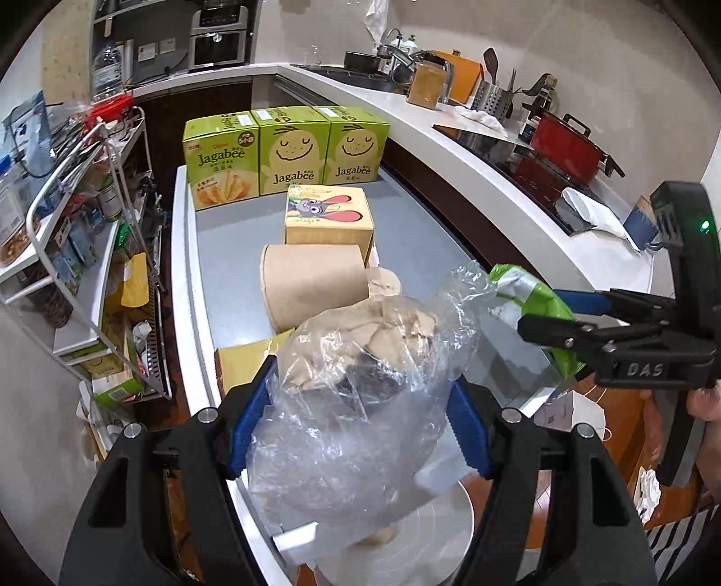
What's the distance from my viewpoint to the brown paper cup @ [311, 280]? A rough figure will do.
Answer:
The depth is 23 centimetres.
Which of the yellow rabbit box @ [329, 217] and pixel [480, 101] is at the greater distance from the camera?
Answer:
Pixel [480, 101], by depth.
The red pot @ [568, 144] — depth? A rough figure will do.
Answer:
The camera is 44 centimetres from the red pot @ [568, 144].
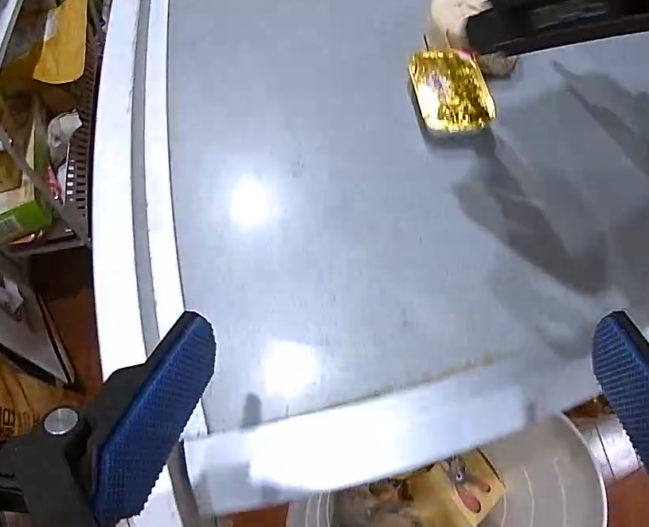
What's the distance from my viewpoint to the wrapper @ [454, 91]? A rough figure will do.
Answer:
The depth is 21 centimetres.
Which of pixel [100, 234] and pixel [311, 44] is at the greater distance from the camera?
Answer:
Pixel [311, 44], by depth.
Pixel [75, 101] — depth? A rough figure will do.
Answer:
The camera is 80 centimetres from pixel [75, 101].
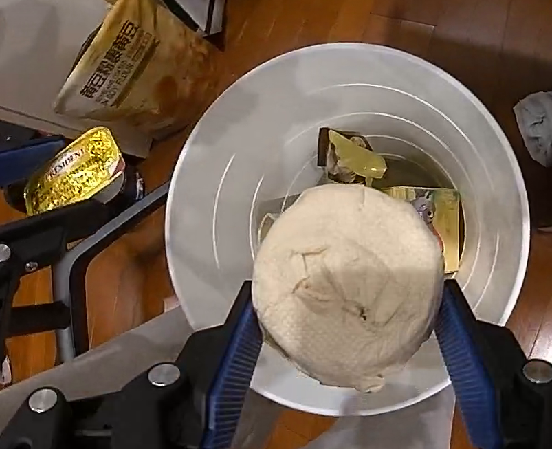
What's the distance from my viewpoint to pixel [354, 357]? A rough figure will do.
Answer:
The depth is 10 centimetres.
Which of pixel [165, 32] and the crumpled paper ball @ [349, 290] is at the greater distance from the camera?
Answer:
Pixel [165, 32], by depth.
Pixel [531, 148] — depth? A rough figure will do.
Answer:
The camera is 64 centimetres from pixel [531, 148].
